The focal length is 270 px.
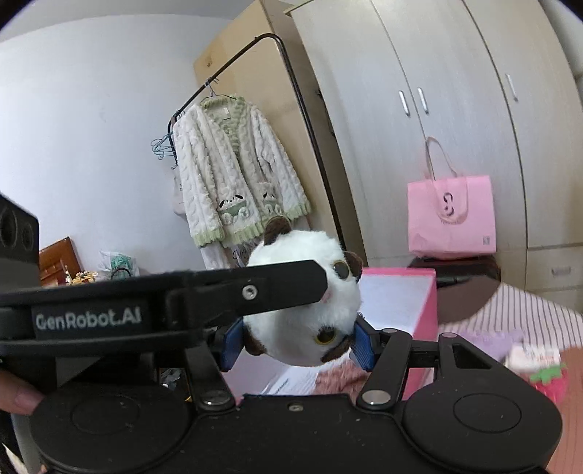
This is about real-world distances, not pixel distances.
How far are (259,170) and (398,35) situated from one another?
0.834m

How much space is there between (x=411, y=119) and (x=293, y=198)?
620 millimetres

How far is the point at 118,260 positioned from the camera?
1197 mm

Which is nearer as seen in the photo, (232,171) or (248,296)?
(248,296)

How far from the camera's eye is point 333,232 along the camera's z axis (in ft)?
4.435

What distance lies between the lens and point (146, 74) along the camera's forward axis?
1.286 metres

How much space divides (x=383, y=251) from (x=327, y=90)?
70.9 cm

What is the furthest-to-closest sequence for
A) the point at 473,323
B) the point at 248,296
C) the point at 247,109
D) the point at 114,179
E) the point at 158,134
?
the point at 158,134
the point at 114,179
the point at 247,109
the point at 473,323
the point at 248,296

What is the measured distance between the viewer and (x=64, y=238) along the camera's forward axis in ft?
3.390

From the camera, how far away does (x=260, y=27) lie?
3.485 feet

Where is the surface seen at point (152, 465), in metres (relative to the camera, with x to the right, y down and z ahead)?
(-0.026, 0.037, 0.033)

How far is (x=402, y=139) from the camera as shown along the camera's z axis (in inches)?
34.69

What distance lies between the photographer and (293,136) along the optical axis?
1233 millimetres

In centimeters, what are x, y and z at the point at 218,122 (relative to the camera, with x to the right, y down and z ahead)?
(-32.8, -58.2, 103.6)

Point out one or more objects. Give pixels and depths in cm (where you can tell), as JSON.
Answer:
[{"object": "cardigan", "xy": [233, 175], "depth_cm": 106.0}, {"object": "red strawberry plush", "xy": [550, 379]}, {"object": "open pink box", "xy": [401, 292], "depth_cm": 39.8}]

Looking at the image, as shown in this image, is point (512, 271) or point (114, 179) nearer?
point (512, 271)

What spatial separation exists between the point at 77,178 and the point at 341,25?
4.899 ft

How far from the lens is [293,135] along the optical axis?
1231 mm
